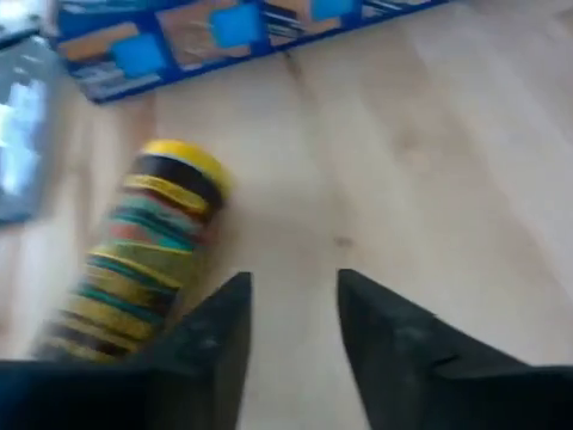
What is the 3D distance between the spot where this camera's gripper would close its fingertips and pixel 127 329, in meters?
0.09

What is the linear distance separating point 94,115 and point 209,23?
0.10m

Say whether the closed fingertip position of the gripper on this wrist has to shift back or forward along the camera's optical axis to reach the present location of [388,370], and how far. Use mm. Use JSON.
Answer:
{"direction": "back", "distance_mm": 37}

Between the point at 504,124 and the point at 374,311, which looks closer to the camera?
the point at 374,311

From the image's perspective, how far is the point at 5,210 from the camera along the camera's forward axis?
22.5 centimetres

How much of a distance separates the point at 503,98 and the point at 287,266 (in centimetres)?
15.9

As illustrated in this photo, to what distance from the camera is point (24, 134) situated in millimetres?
251

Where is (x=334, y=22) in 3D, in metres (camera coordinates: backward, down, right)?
(-0.267, -0.132, 0.033)

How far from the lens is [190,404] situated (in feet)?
0.15

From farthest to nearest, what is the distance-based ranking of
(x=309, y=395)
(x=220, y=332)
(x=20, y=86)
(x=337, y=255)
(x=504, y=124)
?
1. (x=20, y=86)
2. (x=504, y=124)
3. (x=337, y=255)
4. (x=309, y=395)
5. (x=220, y=332)

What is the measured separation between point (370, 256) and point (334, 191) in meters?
0.04

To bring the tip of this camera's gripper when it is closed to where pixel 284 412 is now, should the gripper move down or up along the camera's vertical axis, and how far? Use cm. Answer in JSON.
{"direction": "down", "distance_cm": 6.1}

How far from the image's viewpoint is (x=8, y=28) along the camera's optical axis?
29.9cm

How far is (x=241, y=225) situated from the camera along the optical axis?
0.679 ft

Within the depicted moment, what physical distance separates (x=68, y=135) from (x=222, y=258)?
0.510 ft

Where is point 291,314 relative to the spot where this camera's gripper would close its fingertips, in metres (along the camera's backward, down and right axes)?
(-0.069, 0.026, -0.001)

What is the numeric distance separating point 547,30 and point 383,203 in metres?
0.17

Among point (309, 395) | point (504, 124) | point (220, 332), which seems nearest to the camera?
point (220, 332)

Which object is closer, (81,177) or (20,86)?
(81,177)

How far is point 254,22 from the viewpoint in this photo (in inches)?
9.90

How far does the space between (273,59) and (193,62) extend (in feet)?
0.18

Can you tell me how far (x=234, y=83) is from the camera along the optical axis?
26.6 cm

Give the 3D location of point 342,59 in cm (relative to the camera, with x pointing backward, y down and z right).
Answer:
(-26.4, -10.5, 3.7)

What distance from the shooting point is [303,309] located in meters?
0.18

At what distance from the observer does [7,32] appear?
29.6 centimetres

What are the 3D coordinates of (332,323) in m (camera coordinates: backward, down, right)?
(-0.175, 0.049, 0.020)

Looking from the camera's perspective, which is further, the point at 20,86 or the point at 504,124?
the point at 20,86
